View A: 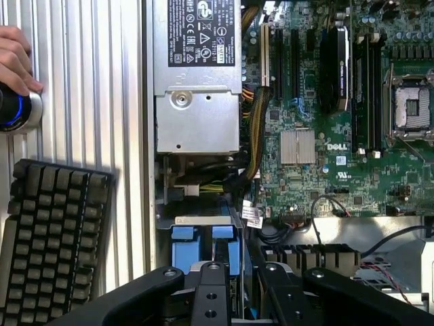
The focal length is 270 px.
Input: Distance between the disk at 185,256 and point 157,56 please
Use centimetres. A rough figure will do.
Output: 16 centimetres
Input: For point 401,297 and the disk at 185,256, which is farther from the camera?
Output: Point 401,297
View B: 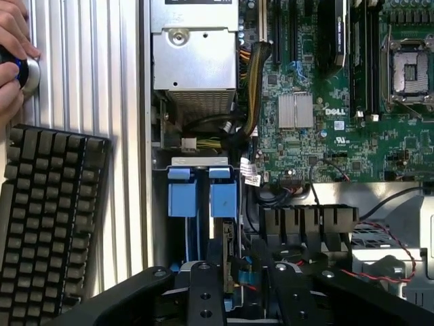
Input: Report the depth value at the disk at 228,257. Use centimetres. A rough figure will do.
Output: 22 centimetres
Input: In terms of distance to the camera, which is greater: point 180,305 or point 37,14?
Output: Point 37,14
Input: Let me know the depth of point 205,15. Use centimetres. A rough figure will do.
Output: 20 centimetres
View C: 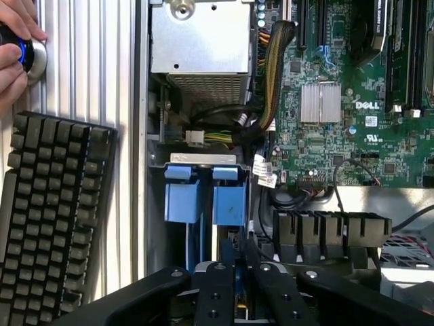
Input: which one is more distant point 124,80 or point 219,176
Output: Point 124,80
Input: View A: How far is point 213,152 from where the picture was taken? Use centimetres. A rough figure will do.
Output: 20 centimetres
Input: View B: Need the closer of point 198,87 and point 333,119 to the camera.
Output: Point 198,87
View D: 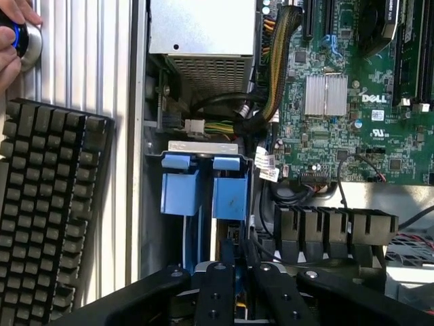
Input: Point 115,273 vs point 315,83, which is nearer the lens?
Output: Point 315,83
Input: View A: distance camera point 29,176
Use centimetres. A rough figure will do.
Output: 34 centimetres
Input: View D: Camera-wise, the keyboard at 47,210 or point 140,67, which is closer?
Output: Point 140,67
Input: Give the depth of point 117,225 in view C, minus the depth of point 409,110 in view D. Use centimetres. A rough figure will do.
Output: 7 centimetres
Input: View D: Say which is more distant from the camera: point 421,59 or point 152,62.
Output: Point 421,59
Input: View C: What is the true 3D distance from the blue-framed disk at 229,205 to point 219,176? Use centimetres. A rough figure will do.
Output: 2 centimetres
